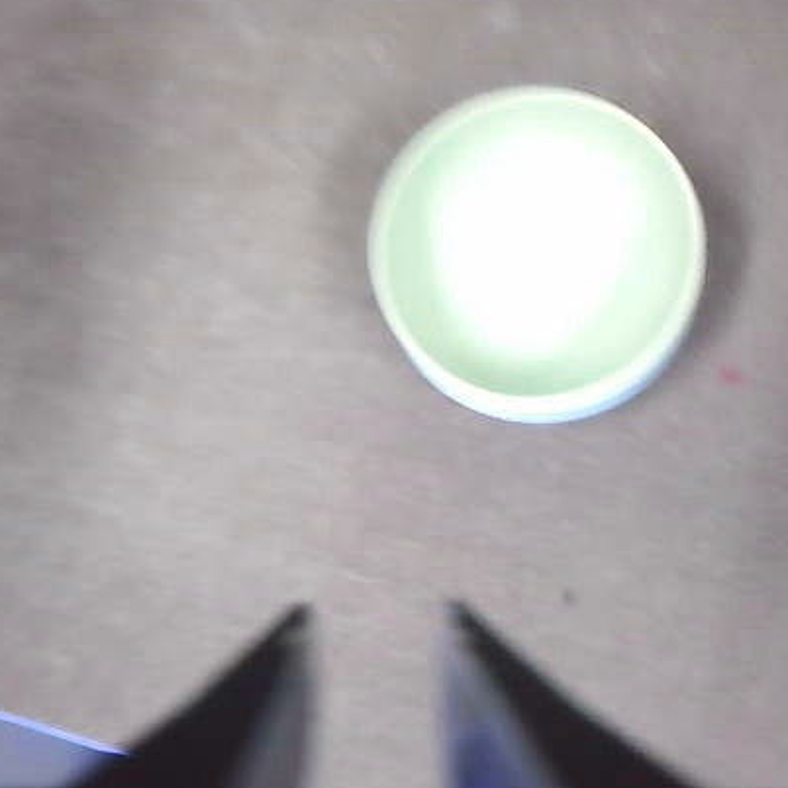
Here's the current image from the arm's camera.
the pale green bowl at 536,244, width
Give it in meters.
0.137
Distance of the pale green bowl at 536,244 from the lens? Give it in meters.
0.454
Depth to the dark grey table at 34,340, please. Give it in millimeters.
504
